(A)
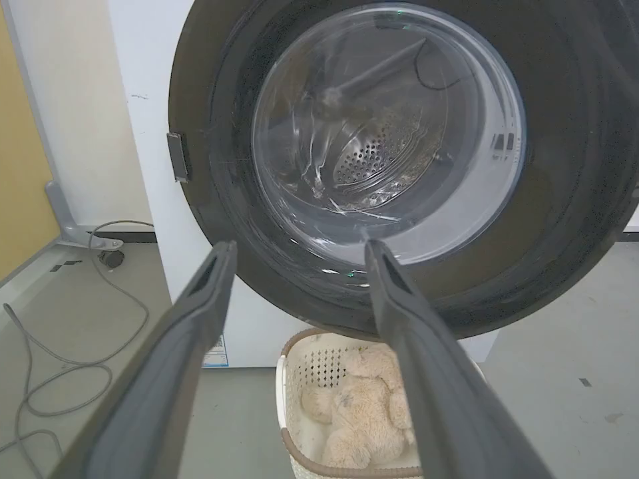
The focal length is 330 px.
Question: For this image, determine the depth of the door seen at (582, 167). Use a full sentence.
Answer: From the viewpoint of this photo, the door seen at (582, 167) is 33.5 cm away.

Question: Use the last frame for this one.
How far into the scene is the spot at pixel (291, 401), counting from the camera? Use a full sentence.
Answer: The estimated depth of the spot at pixel (291, 401) from the camera is 53.7 cm.

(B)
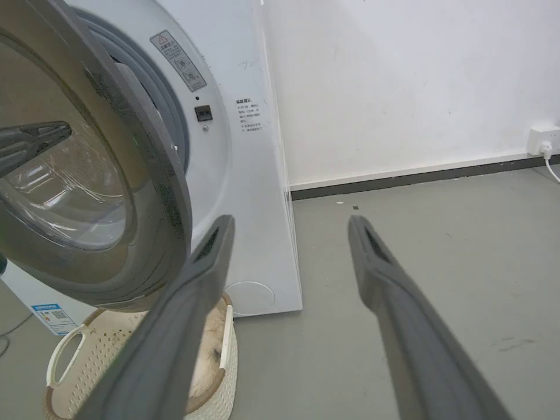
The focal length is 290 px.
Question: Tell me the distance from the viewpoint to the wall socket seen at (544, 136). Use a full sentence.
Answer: The distance between the lens and the wall socket seen at (544, 136) is 92.6 cm.

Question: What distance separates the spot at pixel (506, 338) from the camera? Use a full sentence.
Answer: In this image, the depth of the spot at pixel (506, 338) is roughly 54.0 cm.

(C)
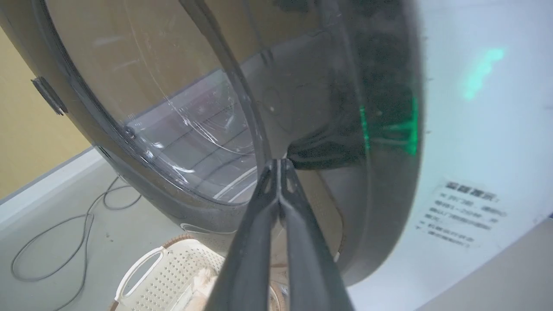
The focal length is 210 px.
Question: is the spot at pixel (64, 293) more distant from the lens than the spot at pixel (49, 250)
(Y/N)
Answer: N

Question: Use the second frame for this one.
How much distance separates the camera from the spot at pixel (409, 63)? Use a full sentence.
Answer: The camera sees the spot at pixel (409, 63) at a depth of 82.9 cm.

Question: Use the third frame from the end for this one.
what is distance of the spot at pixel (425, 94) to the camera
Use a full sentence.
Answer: The photo places the spot at pixel (425, 94) at a depth of 43.1 cm.

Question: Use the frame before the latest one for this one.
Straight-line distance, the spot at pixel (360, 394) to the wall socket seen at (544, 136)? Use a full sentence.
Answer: The straight-line distance between the spot at pixel (360, 394) and the wall socket seen at (544, 136) is 105.0 cm.

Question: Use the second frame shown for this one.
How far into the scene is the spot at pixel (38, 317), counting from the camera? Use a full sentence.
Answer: From where the picture was taken, the spot at pixel (38, 317) is about 63.6 cm away.

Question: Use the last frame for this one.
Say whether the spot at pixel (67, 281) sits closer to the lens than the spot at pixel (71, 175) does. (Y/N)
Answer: Y

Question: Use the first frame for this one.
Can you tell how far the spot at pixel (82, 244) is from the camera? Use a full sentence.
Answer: The distance between the camera and the spot at pixel (82, 244) comes out to 98.0 cm.

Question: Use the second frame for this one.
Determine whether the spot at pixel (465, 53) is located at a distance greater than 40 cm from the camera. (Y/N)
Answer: Y

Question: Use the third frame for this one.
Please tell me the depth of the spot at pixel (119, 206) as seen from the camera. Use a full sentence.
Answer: The spot at pixel (119, 206) is at a depth of 72.4 cm.

